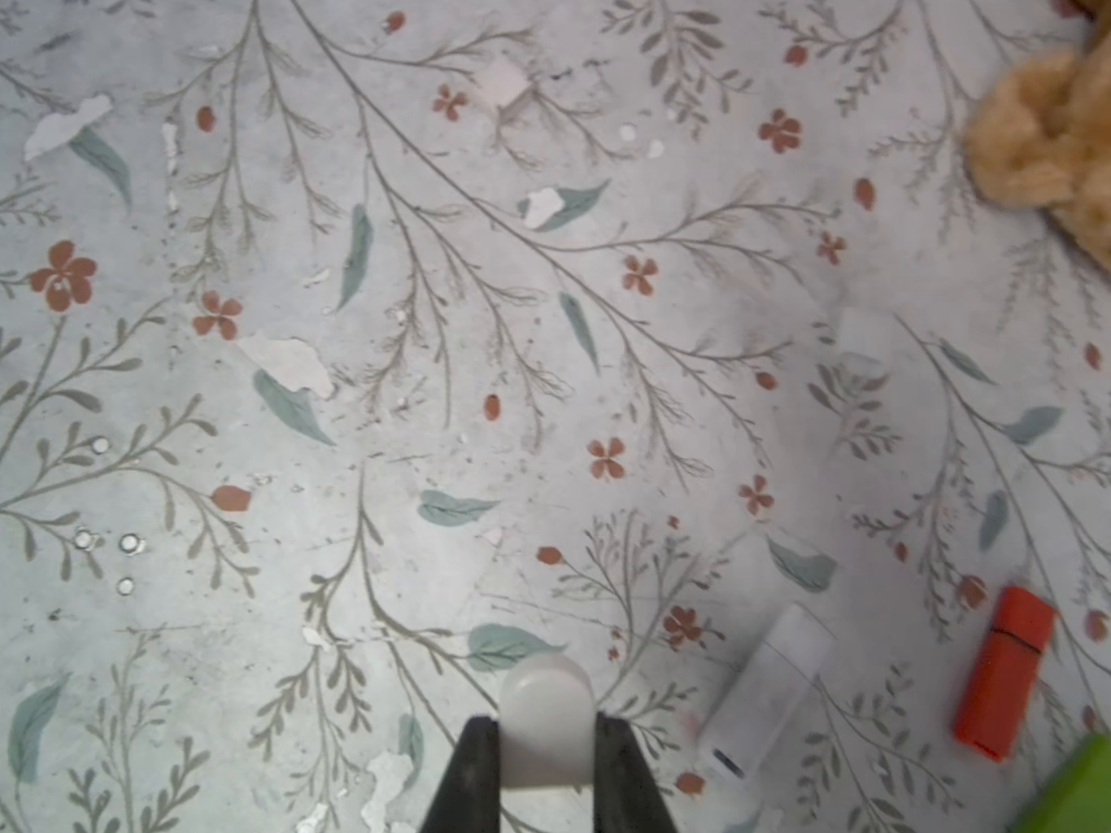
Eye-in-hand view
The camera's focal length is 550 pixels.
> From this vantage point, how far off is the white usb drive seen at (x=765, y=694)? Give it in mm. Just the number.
175
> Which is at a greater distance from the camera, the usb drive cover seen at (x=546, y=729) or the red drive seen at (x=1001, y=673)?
red drive
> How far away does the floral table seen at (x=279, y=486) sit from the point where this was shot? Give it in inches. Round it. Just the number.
7
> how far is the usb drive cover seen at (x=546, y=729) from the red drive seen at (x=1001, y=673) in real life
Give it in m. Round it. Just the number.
0.19
